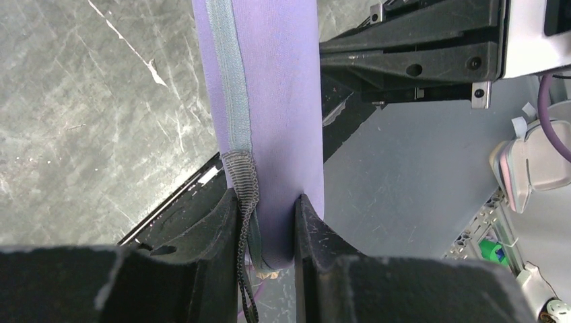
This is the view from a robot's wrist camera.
Question: How far does the camera sit from pixel x=117, y=222?
A) 35 cm
B) 10 cm
C) 15 cm
D) 23 cm
Answer: A)

Question: Which one is deeper in the image, pixel x=262, y=160 or pixel x=404, y=241?
A) pixel x=404, y=241
B) pixel x=262, y=160
Answer: A)

Question: Based on this photo, what's the distance between pixel x=300, y=217 and pixel x=117, y=222?
A) 19 cm
B) 32 cm
C) 57 cm
Answer: B)

Question: How far away does pixel x=300, y=217 sit from the point where this was shot?
A) 3 cm
B) 11 cm
C) 21 cm
D) 6 cm
Answer: B)

Question: how far away is pixel x=159, y=207 from the camera in this shot
A) 19 cm
B) 37 cm
Answer: B)

